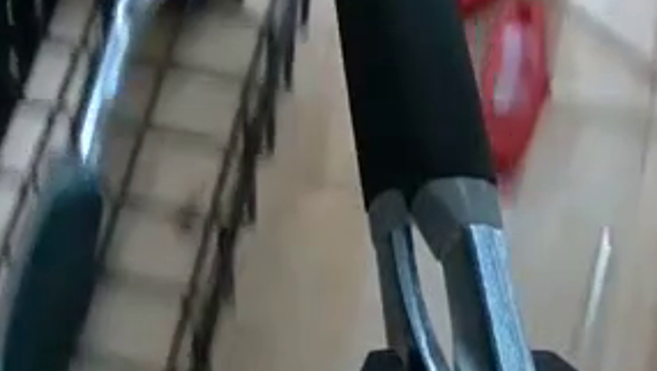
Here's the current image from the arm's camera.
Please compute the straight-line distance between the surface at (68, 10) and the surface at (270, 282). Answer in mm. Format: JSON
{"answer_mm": 130}

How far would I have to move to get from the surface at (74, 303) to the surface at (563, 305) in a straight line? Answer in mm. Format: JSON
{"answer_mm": 162}

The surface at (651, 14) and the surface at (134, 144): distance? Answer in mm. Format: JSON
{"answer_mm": 218}

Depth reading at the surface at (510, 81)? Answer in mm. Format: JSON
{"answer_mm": 283}

